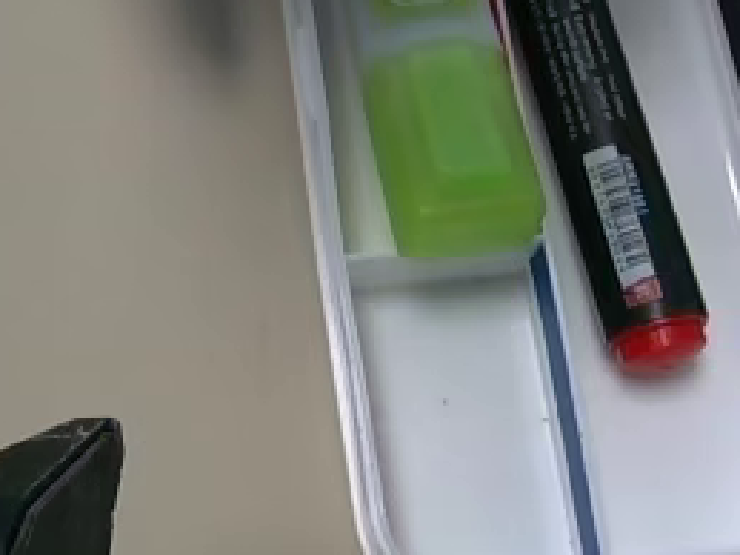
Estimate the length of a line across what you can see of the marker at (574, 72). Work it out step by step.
Real size ≈ 1.7 cm
Edge pixels: (536, 85), (623, 57)
Size in the image = √((623 - 536)² + (85 - 57)²) = 91 px
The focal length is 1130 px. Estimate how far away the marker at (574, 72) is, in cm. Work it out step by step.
Distance = focal length · real size / size in the image = 1130 · 1.7 / 91 = 21.1 cm
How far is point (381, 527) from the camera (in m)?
0.191
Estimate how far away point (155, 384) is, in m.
0.201
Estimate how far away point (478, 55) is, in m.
0.195
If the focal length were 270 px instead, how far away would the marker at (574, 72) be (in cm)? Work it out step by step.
Distance = focal length · real size / size in the image = 270 · 1.7 / 91 = 5.0 cm
